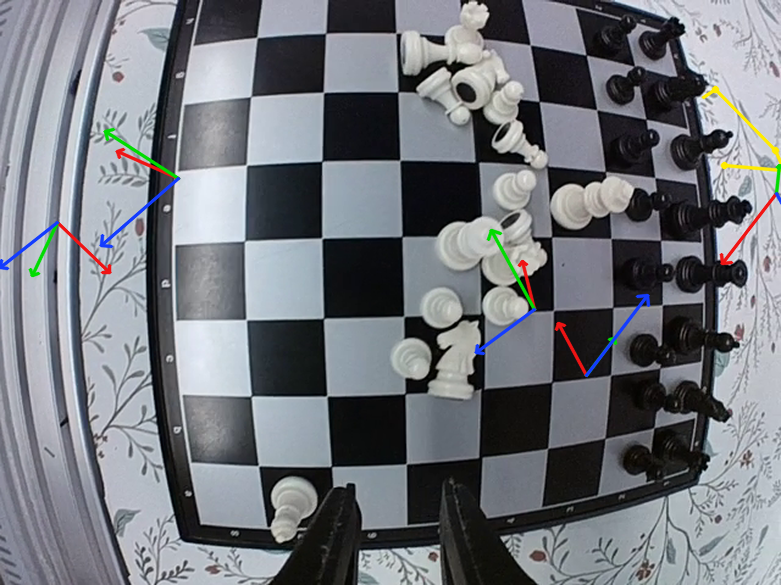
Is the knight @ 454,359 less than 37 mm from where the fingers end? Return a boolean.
False

